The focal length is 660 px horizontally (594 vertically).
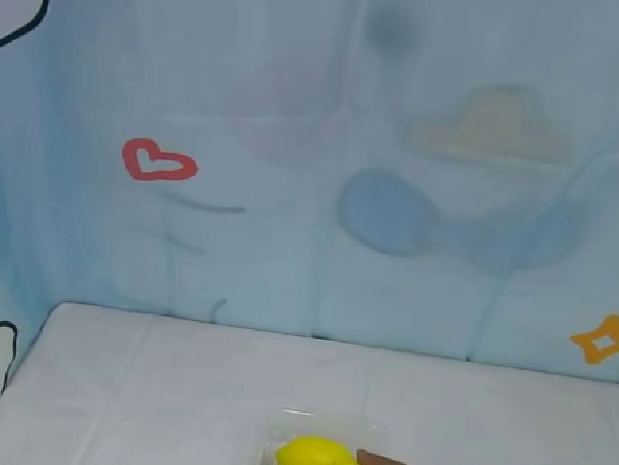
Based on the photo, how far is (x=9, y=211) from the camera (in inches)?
25.54

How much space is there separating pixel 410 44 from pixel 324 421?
40.4cm

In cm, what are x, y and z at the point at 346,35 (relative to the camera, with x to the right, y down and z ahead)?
(2.5, -16.0, 52.7)

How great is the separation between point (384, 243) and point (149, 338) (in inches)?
12.66

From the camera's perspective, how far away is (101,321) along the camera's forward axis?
800 mm

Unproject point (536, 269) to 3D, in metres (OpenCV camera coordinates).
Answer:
(0.216, 0.043, 0.667)

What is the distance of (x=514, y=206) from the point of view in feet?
1.982

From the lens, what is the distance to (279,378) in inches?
29.55

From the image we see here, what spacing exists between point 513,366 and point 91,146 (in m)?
0.545

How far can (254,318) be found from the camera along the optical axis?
0.794 meters

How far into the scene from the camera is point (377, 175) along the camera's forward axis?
0.604m

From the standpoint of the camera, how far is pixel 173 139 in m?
0.600

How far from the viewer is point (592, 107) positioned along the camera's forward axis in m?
0.522

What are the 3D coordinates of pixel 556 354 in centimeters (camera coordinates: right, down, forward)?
(27.5, 15.4, 76.5)

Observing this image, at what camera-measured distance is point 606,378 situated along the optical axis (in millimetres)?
787
